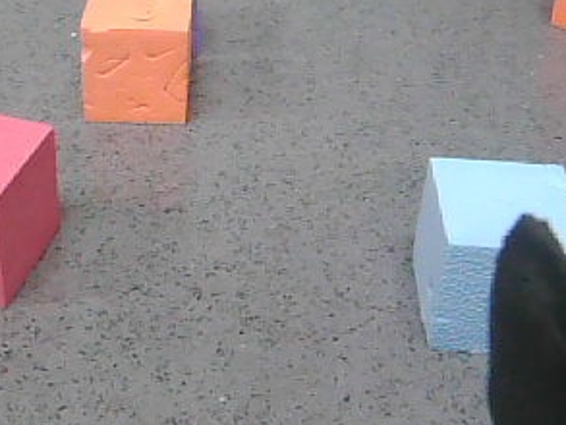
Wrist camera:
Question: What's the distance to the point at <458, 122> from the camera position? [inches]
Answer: 22.4 in.

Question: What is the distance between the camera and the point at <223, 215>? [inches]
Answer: 19.1 in.

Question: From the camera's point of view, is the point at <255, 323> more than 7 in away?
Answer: Yes.

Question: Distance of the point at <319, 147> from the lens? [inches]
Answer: 21.2 in.

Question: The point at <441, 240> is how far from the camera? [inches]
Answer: 15.7 in.

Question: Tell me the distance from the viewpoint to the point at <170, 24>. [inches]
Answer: 20.3 in.

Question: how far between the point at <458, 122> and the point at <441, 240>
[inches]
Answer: 7.3 in.

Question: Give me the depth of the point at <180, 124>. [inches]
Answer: 21.6 in.

